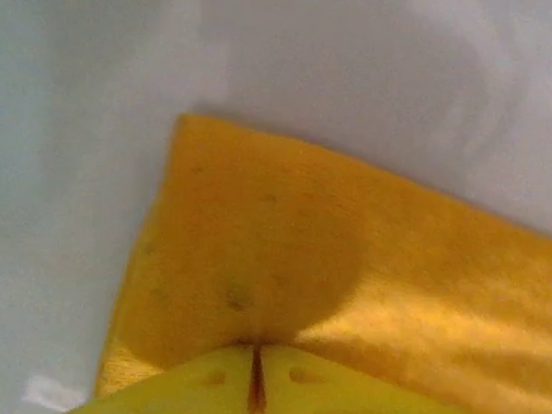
How far off is the spot at <420, 217> from whoever took this picture? 88 mm or so.
Where along the depth axis is the spot at <49, 313>, counting from the camera? Roughly 95 mm from the viewpoint.
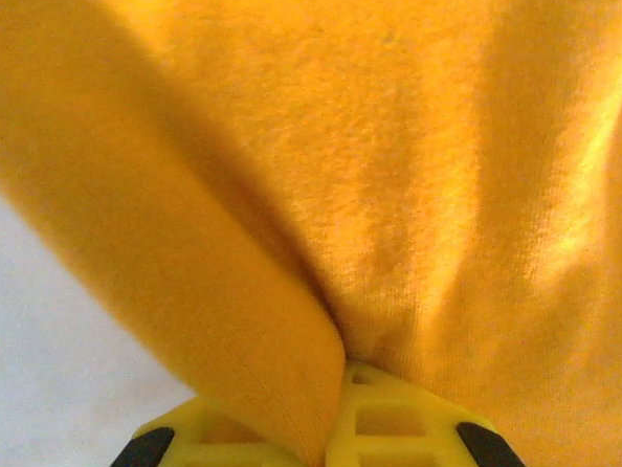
How far off is the spot at <469, 116> from whoever took this picture? 76 mm or so.
Where along the depth axis is the spot at <560, 295>, counting from the camera? Roughly 90 mm from the viewpoint.
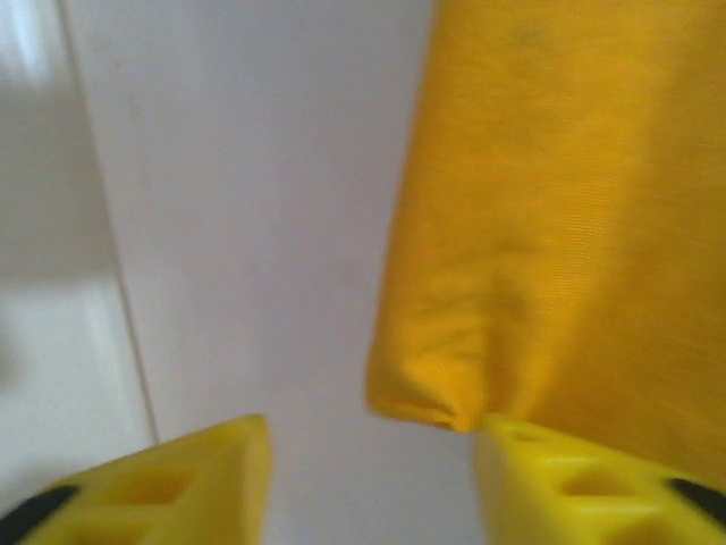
How far off is the spot at <478, 178> from whoever took this picture? 109 mm or so.
Where along the depth axis is the spot at <123, 377>, counting from the camera? Roughly 344 mm from the viewpoint.
